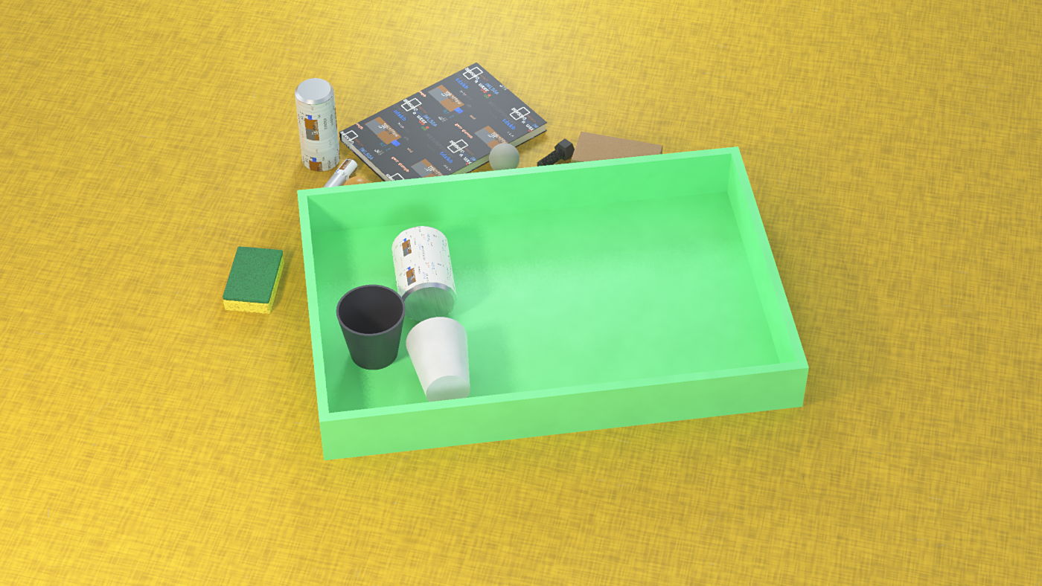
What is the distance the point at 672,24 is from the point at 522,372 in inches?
28.62

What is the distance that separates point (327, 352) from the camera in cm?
252.6

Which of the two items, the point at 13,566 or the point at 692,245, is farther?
the point at 692,245

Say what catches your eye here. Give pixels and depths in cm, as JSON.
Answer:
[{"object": "ball", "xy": [504, 157], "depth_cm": 272.2}, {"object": "can", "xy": [317, 124], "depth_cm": 268.4}]

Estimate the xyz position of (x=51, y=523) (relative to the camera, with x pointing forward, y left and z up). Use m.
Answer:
(2.346, 0.559, -0.274)

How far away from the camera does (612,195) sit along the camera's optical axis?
8.858 feet

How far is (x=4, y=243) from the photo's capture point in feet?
8.729

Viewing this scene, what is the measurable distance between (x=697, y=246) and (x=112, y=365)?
0.788 m

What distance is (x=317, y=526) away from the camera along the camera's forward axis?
92.24 inches

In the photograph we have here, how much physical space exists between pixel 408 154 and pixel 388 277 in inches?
8.82

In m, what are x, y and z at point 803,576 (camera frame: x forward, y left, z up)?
(2.295, -0.329, -0.331)

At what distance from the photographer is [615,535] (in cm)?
233.5

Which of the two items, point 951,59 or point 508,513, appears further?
point 951,59

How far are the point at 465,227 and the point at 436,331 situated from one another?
0.884 ft

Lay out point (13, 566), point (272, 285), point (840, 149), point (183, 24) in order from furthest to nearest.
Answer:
point (183, 24) → point (840, 149) → point (272, 285) → point (13, 566)

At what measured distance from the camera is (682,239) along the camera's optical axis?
8.737ft

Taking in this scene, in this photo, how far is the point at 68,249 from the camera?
2.653 m

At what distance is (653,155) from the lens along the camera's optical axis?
2669 millimetres
